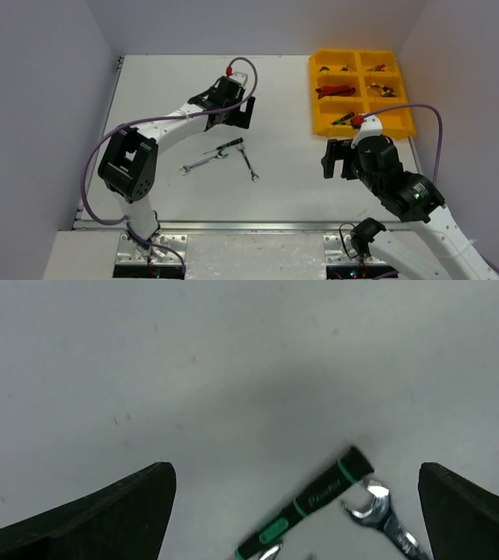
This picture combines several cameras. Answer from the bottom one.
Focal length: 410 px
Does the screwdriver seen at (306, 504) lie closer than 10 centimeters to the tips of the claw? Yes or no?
yes
